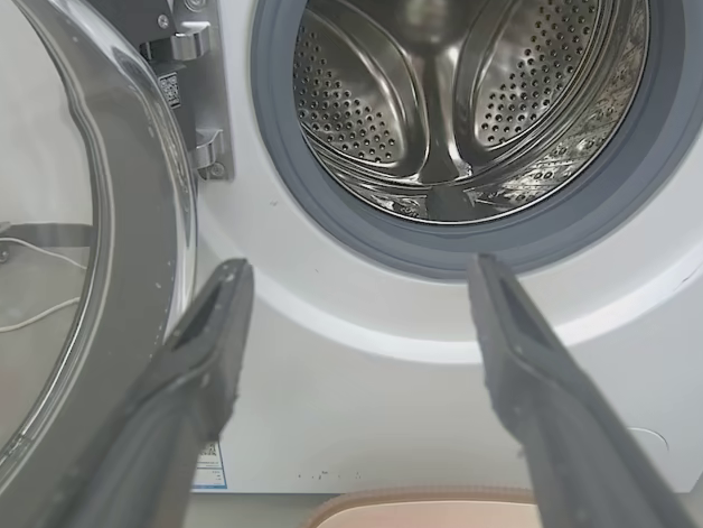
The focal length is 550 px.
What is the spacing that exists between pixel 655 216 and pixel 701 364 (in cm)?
17.1

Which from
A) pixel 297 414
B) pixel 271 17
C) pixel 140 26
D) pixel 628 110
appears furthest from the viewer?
pixel 297 414

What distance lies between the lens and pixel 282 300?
0.498 meters

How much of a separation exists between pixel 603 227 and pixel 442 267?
142 millimetres

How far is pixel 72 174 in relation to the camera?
0.892ft

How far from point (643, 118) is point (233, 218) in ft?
1.149

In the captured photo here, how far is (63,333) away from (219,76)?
20.7 cm

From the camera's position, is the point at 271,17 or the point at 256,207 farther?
the point at 256,207

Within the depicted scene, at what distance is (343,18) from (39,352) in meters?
0.590

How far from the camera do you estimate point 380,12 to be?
72.7 centimetres

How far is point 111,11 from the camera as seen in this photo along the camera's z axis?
0.296m

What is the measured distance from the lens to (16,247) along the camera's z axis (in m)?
0.270

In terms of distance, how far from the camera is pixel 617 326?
49.2 centimetres

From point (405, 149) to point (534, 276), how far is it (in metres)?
0.396

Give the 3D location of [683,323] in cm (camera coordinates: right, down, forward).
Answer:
(30.3, 5.4, 48.9)

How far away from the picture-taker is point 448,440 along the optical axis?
1.904ft

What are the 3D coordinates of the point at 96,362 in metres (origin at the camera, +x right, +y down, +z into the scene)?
(-0.145, 0.056, 0.323)

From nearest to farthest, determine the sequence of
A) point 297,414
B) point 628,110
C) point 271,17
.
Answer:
point 271,17 → point 628,110 → point 297,414

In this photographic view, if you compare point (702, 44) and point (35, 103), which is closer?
point (35, 103)

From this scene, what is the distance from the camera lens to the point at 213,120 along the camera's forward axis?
0.416m

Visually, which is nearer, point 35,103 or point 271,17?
point 35,103

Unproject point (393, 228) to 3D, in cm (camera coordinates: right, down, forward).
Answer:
(3.8, -3.3, 49.5)

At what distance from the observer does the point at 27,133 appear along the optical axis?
249mm
